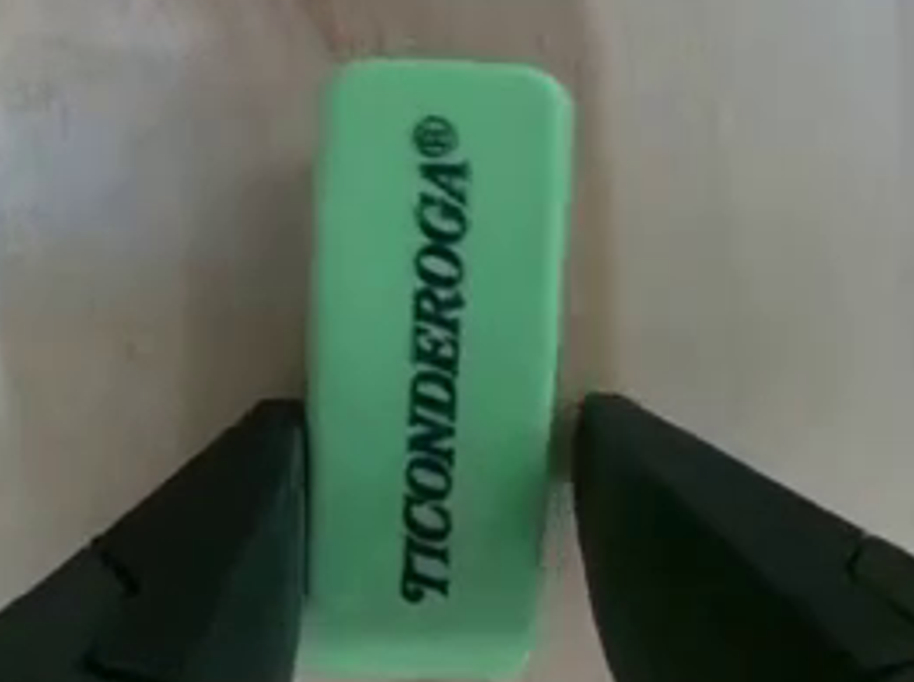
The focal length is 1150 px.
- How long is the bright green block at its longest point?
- 5.5 centimeters
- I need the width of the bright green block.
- 2.2 centimeters
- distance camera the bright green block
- 10.0 centimeters
